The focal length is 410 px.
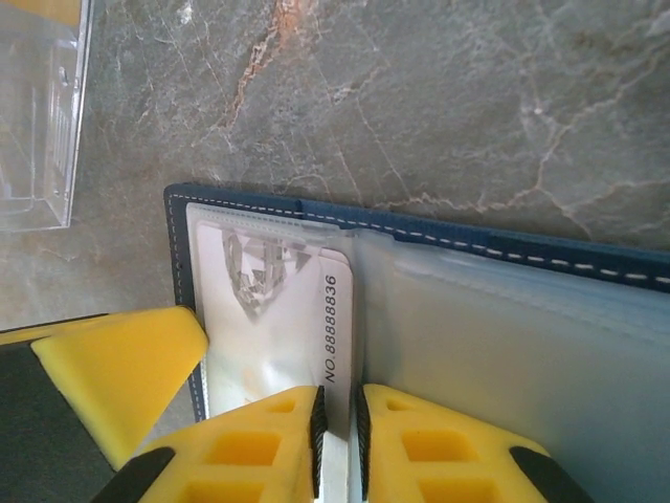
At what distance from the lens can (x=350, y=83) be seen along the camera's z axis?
0.257 feet

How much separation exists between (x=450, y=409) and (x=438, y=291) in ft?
0.07

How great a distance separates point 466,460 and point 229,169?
0.282 feet

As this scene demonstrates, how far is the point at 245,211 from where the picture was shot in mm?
104

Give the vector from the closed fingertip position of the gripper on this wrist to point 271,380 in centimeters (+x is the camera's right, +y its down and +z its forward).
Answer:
(-1.8, 0.0, 1.4)

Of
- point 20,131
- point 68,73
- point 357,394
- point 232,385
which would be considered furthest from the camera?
point 20,131

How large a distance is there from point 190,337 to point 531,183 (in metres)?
0.10

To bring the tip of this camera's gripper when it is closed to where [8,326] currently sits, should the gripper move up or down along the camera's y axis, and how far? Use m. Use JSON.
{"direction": "down", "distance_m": 0.041}

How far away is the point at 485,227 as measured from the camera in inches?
2.71

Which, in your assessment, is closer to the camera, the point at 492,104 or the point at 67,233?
the point at 492,104

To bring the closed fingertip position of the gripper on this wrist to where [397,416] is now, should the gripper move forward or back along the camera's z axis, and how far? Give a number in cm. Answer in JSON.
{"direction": "back", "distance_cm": 2.1}

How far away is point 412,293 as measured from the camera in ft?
0.25

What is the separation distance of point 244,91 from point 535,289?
0.252 feet

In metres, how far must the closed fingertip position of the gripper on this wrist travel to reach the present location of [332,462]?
0.02

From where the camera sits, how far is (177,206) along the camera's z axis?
0.409 ft

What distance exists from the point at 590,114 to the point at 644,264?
0.02 meters

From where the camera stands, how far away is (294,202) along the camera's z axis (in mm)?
93

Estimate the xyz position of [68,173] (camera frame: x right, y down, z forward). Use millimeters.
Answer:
(-120, -33, 180)

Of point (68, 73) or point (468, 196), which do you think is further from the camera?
point (68, 73)

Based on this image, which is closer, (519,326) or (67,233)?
(519,326)

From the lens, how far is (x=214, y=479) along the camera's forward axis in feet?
0.18

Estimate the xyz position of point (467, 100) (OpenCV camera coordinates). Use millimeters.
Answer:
(21, -24, 65)

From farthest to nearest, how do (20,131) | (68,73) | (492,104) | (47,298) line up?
(47,298) → (20,131) → (68,73) → (492,104)

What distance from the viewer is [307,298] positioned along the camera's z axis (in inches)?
3.55

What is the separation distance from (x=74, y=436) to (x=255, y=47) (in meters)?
0.10

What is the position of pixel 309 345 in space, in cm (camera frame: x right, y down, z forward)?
(-0.7, 2.2, 9.3)

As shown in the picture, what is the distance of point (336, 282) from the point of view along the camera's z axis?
8.3 centimetres
